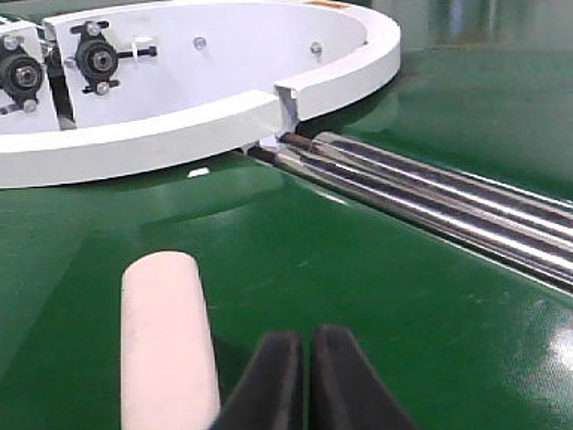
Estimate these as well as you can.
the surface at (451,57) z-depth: 886 millimeters.
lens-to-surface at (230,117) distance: 630 millimeters.
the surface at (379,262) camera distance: 465 millimeters.
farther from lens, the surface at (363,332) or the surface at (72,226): The surface at (72,226).
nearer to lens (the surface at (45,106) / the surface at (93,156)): The surface at (93,156).
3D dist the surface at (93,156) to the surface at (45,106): 520 millimeters.
